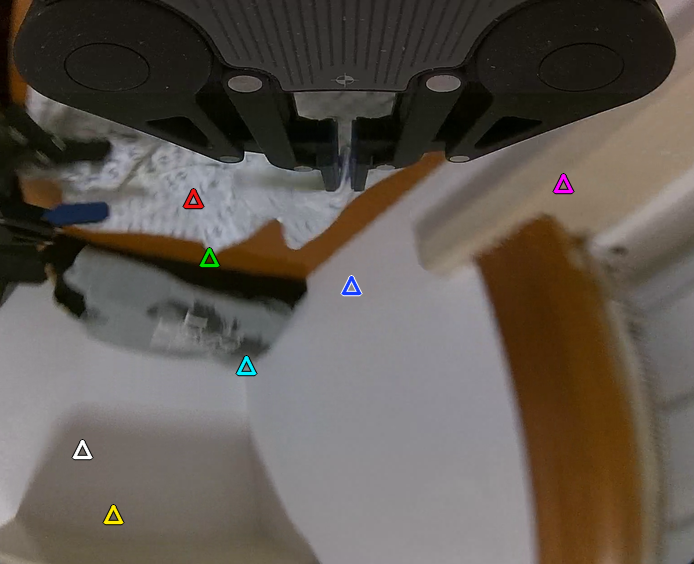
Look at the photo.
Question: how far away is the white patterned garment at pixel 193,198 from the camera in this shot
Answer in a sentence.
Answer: That's 30.8 cm.

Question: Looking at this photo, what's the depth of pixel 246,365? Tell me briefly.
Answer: 69.7 cm from the camera.

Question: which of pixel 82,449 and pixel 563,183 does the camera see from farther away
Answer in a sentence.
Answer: Pixel 82,449 sits farther back.

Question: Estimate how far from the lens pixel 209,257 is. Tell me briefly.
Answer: Looks like 43.2 cm.

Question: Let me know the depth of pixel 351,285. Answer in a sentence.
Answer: The depth is 42.9 cm.

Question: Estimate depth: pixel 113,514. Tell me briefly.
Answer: 40.7 cm from the camera.

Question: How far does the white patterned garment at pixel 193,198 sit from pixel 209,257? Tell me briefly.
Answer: Just about 13.8 cm.

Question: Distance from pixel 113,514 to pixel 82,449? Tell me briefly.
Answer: ~13.9 cm

